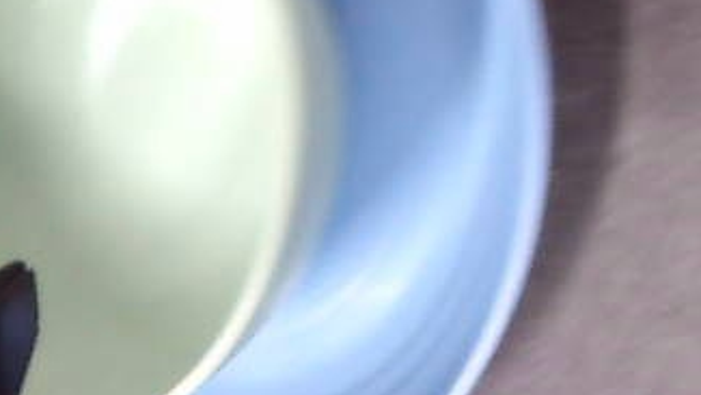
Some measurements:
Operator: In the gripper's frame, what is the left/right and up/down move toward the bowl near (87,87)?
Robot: Left 0.084 metres / down 0.038 metres
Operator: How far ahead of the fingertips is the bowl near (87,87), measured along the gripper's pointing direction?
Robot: ~0.155 metres
